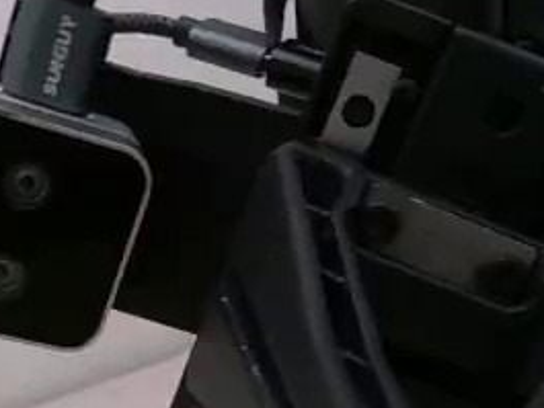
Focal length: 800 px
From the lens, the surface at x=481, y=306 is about 124 mm away.
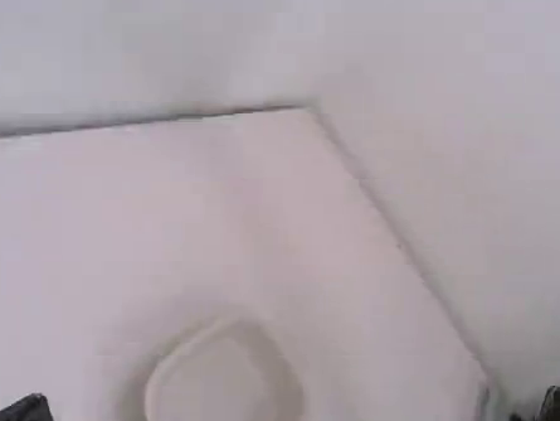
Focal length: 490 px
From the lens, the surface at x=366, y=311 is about 786 mm away.
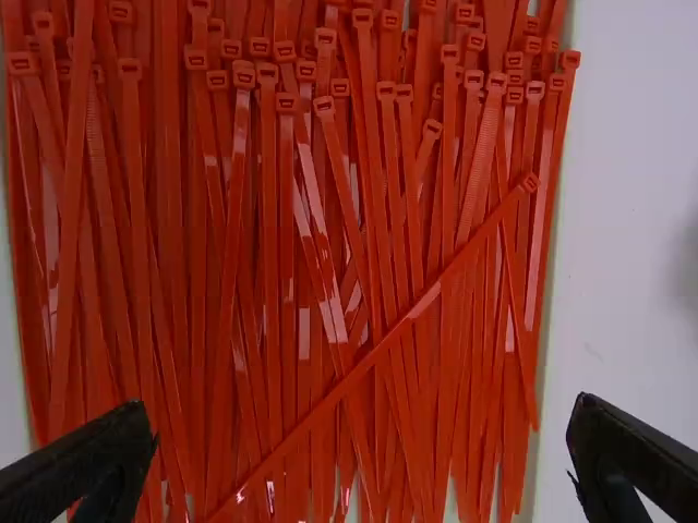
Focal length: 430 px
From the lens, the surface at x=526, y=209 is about 229 mm away.
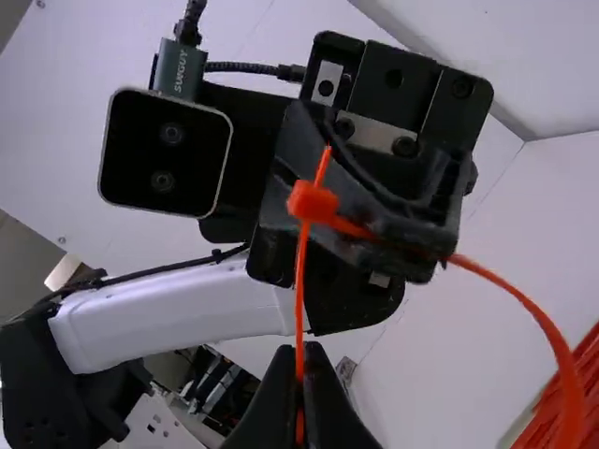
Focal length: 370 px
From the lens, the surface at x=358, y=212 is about 71 mm away.
